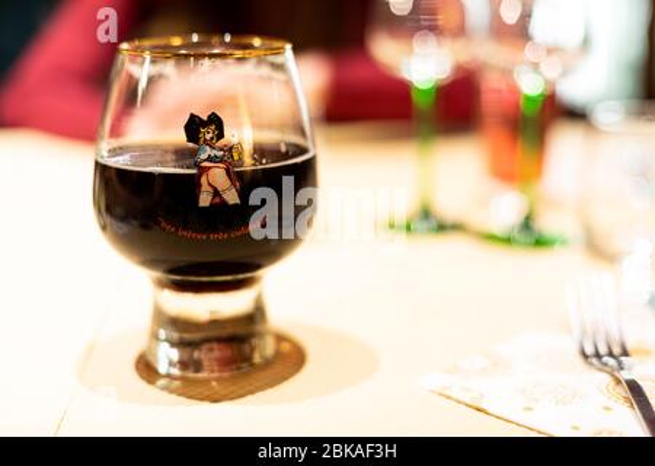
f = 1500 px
**I'm about to grab the glass foot at (208,328). How wide is it (cm)?**
4.5 centimetres

**the glass stem at (530,147), width
Answer in cm.**
1.2 centimetres

**The glass rim at (205,45) — how long is it (cm)?**
6.9 centimetres

**Compare the glass stem at (530,147) with the dark beer at (189,227): which one is closer to the camera?**
the dark beer

**camera to the glass rim at (205,45) distance pls
Answer in cm.**
61.0 centimetres

**What is the longest dimension of the glass stem at (530,147) (cm)?**
7.1 centimetres

**Let me check the distance from the glass stem at (530,147) to the glass foot at (208,328). Answer in cm.**
30.0 centimetres

